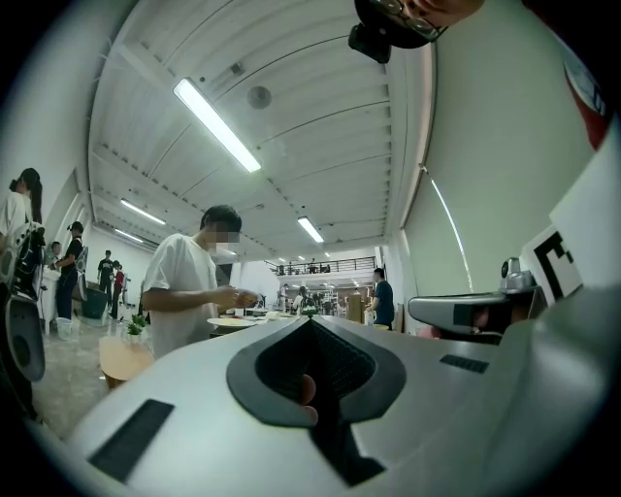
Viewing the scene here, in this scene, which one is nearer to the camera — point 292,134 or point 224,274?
point 292,134

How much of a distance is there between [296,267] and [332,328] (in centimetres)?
435.2

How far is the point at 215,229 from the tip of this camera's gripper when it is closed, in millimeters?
735

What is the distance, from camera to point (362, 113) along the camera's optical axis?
117.4 centimetres

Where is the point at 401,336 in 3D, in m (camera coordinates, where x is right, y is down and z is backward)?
(0.052, 0.051, -0.067)

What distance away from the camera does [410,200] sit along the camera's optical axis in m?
1.98

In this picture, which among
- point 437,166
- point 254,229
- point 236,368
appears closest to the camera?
point 236,368

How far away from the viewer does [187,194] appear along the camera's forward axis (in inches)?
89.16

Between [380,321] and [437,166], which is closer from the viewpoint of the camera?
[437,166]

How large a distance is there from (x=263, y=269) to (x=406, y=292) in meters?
3.96

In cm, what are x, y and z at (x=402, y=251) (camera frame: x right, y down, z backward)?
(191.7, 12.7, -271.9)

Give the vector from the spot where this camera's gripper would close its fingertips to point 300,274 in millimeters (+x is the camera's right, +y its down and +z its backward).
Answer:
(-261, 793, -4183)

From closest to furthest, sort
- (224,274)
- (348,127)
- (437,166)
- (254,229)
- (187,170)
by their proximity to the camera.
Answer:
(437,166) → (348,127) → (187,170) → (254,229) → (224,274)

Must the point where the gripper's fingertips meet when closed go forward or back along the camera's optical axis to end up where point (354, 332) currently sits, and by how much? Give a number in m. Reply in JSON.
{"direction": "back", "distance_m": 0.031}

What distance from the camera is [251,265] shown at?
465.4cm

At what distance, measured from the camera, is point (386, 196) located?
241.1cm

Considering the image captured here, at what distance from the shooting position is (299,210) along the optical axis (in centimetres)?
286.4

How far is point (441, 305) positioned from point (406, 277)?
3.02 m

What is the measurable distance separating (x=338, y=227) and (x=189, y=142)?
3.24 meters

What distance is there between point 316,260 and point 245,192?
8.935ft

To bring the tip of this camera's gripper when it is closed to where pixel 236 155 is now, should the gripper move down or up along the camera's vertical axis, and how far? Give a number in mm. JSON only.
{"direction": "up", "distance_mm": 988}

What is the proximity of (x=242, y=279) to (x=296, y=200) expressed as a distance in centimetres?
337.6

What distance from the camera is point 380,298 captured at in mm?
2199

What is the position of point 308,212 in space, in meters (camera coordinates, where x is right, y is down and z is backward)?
(-0.016, -0.687, -2.941)

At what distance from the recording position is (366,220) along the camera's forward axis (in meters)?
3.20

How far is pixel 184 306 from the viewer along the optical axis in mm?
424

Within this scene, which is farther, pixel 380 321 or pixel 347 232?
pixel 347 232
